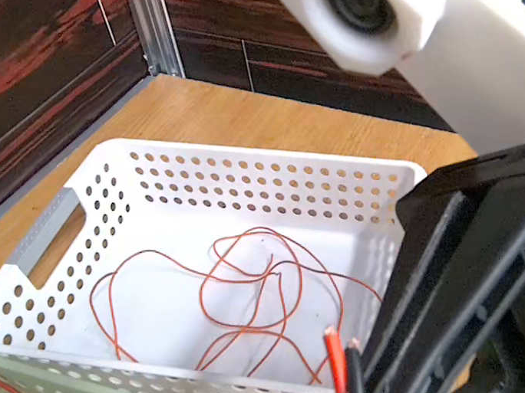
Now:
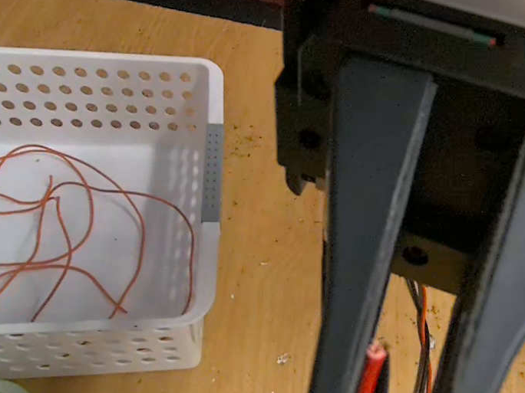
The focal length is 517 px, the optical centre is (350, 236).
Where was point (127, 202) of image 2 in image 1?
[330, 283]
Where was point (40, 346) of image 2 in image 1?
out of view
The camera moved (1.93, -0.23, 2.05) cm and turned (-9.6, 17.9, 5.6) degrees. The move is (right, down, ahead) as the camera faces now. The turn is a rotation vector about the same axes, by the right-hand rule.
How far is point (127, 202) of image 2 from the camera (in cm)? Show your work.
Same point in image 1: (330, 283)
Lens distortion: small
With the camera's turn undone = (330, 283) rotated by (9.6, -17.9, -5.6) degrees = (161, 206)
Disparity in x = 161 − 127 = 34 px
Pixels from centre = 161 − 350 = -189 px
Depth = (focal length × move right − pixels from centre × move ahead) / disparity = (517 × 1.93 − (-189) × 2.05) / 34 = (997.81 − (-387.45)) / 34 = 1385.26 / 34 = 40.7 cm
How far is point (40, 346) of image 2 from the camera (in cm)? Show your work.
Same point in image 1: out of view, so can't triangulate
Depth by eye ≈ 28.2 cm
